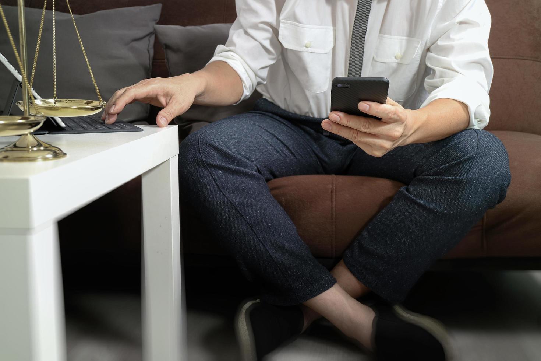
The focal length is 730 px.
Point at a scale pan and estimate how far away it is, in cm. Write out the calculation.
Position in the image: (65, 107)
Endpoints: (17, 105), (103, 107)
Apparent size = √((103 - 17)² + (107 - 105)²) = 86 px
Physical size ≈ 9.7 cm
Distance = focal length × physical size / apparent size = 730 × 9.7 / 86 = 82.3 cm
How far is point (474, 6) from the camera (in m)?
1.160
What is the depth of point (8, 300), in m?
0.650
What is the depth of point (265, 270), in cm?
102.6
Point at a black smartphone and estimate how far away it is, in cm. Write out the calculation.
Position in the image: (357, 93)
Endpoints: (330, 98), (388, 87)
Apparent size = √((388 - 330)² + (98 - 87)²) = 59 px
Physical size ≈ 7.3 cm
Distance = focal length × physical size / apparent size = 730 × 7.3 / 59 = 90.3 cm
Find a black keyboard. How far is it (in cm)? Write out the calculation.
Position in the image: (91, 126)
Endpoints: (38, 130), (142, 129)
Apparent size = √((142 - 38)² + (130 - 129)²) = 104 px
Physical size ≈ 13.0 cm
Distance = focal length × physical size / apparent size = 730 × 13.0 / 104 = 91.2 cm
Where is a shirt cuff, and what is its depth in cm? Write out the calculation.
Position in the image: (466, 97)
Endpoints: (440, 86), (490, 112)
Apparent size = √((490 - 440)² + (112 - 86)²) = 56 px
Physical size ≈ 8.4 cm
Distance = focal length × physical size / apparent size = 730 × 8.4 / 56 = 109.5 cm
